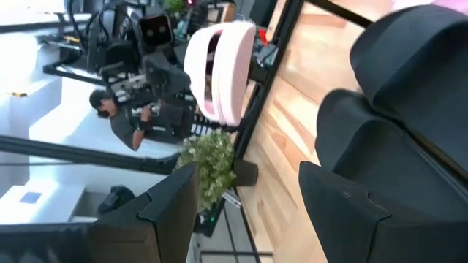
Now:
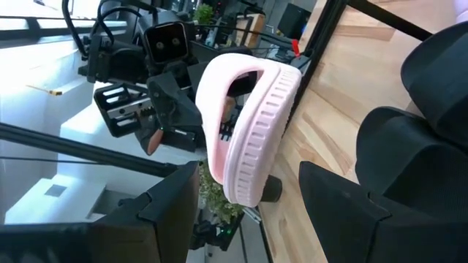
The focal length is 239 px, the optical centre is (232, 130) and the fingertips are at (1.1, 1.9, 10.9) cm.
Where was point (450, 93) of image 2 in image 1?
[384, 73]
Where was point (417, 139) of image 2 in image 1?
[360, 115]
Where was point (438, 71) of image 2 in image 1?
[374, 53]
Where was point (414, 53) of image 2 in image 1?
[360, 38]
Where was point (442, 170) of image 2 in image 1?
[380, 140]
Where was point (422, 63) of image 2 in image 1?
[364, 47]
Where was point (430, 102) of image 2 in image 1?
[369, 81]
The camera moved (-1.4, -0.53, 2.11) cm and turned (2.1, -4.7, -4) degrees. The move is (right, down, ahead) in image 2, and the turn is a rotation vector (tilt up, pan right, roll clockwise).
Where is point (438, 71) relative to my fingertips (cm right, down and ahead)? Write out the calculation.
Same point in image 1: (374, 53)
Lens distortion: small
Without the rotation = (374, 53) rotated by (-2.1, 4.7, 4) degrees = (405, 70)
Shift in x = 405 - 438 = -33 px
Pixels from centre = 405 - 232 = 173 px
Depth = (focal length · move right - pixels from centre · move ahead) / shift = (239 · (-1.4) - 173 · 2.11) / (-33) = (-334.6 - 365.03) / (-33) = -699.63 / (-33) = 21.2 cm
Right of the camera ≈ 18.6 cm
Down from the camera ≈ -5.4 cm
Offset = (right, down, depth) - fingertips = (18.6, -5.4, 21.2) - (1.1, 1.9, 10.9) = (17.5, -7.3, 10.3) cm
Between the fingers? no
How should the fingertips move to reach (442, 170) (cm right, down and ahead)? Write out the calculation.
Same point in image 1: (380, 140)
Lens distortion: small
Without the rotation = (380, 140) rotated by (-2.1, 4.7, 4) degrees = (408, 161)
Shift in x = 408 - 442 = -34 px
Pixels from centre = 408 - 232 = 176 px
Depth = (focal length · move right - pixels from centre · move ahead) / shift = (239 · (-1.4) - 176 · 2.11) / (-34) = (-334.6 - 371.36) / (-34) = -705.96 / (-34) = 20.8 cm
Right of the camera ≈ 18.6 cm
Down from the camera ≈ 3.6 cm
Offset = (right, down, depth) - fingertips = (18.6, 3.6, 20.8) - (1.1, 1.9, 10.9) = (17.5, 1.7, 9.9) cm
Between the fingers? no
